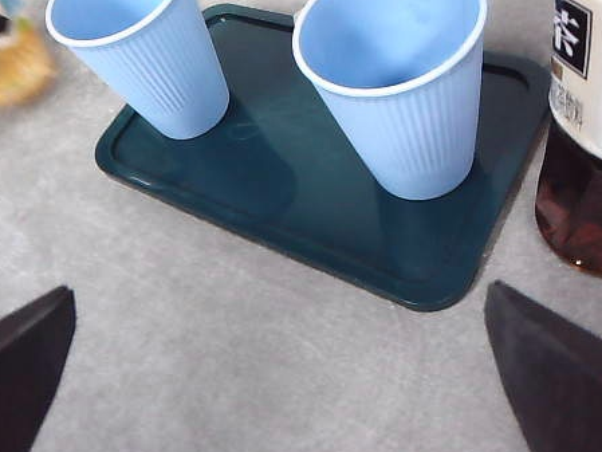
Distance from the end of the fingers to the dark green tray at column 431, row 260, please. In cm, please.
The dark green tray at column 431, row 260 is 20 centimetres away.
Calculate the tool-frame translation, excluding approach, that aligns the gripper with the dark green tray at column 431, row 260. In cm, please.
It's 8 centimetres right and 9 centimetres down in the gripper's frame.
